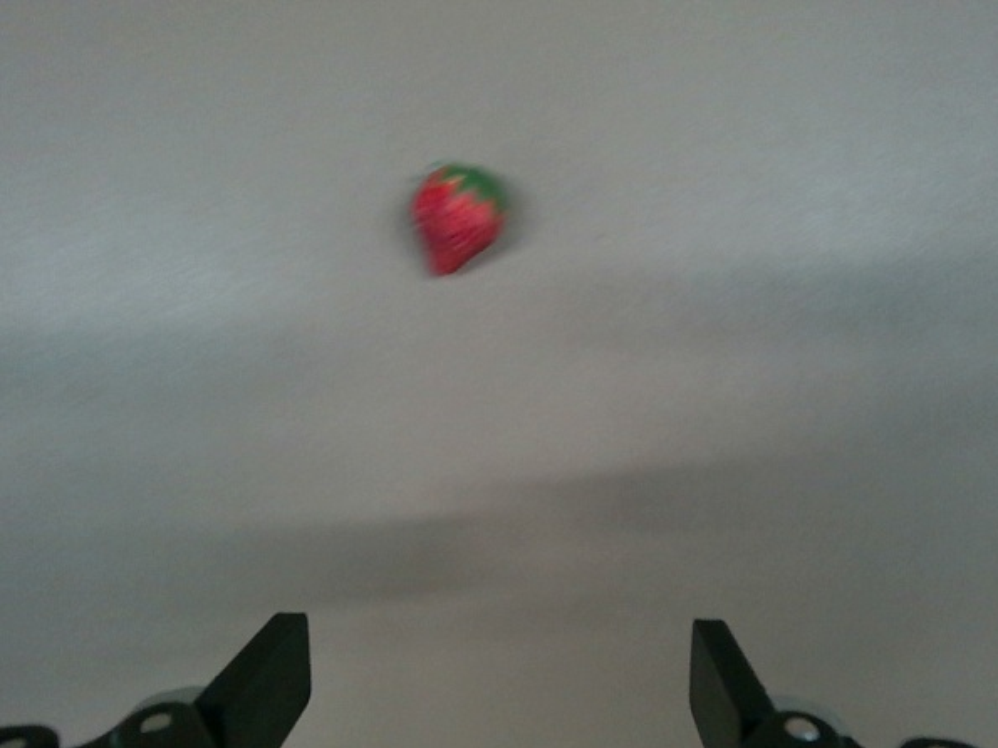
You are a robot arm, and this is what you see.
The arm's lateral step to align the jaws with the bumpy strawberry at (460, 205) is 17 millimeters left.
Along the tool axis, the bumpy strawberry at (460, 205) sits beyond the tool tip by 62 millimeters.
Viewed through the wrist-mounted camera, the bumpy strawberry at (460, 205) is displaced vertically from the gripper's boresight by 125 millimeters up.
